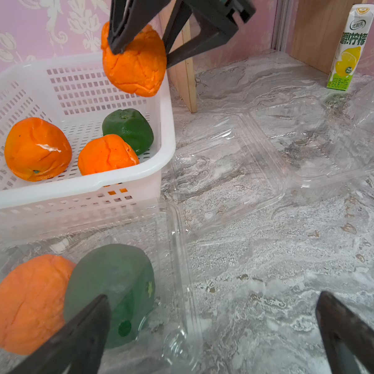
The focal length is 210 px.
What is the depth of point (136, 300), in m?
0.158
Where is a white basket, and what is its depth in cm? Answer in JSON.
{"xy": [13, 198], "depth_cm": 15.4}
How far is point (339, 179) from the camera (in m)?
0.301
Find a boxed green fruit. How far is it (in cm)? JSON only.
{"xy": [115, 278], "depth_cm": 15.6}
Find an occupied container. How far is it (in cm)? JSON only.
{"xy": [181, 275], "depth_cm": 21.8}
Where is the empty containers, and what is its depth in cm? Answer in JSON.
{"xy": [279, 191], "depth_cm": 28.9}
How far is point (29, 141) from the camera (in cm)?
27.0
